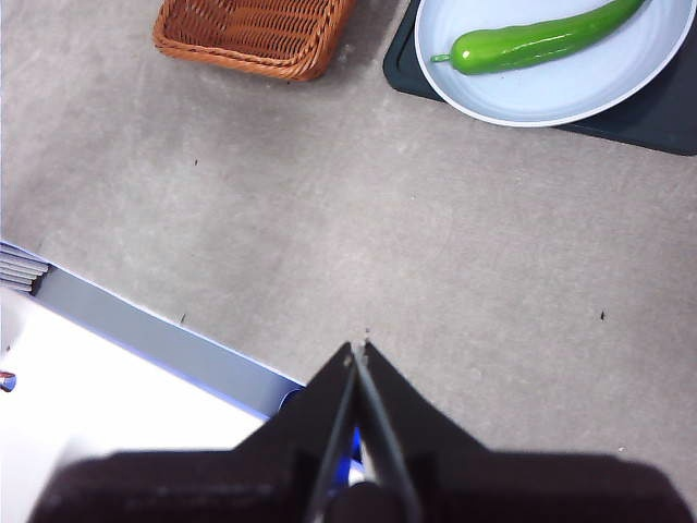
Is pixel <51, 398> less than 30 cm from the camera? No
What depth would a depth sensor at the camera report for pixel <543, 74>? Around 38.6 cm
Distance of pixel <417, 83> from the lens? Around 42.3 cm
